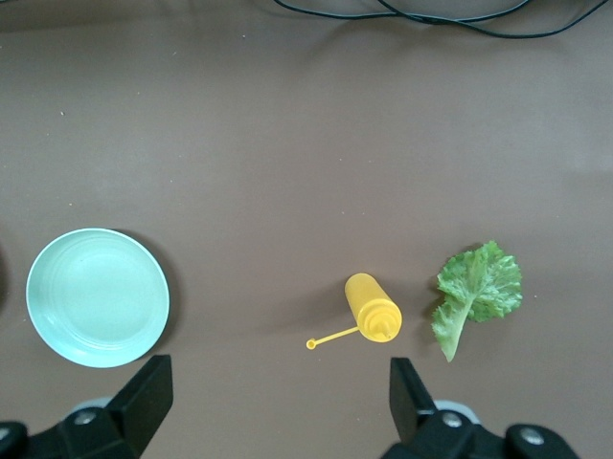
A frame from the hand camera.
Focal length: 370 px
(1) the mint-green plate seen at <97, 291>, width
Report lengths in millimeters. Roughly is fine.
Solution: 203 mm
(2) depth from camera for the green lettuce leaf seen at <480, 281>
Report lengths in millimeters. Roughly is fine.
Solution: 516 mm
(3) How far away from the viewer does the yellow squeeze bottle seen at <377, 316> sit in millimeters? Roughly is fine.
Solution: 388 mm
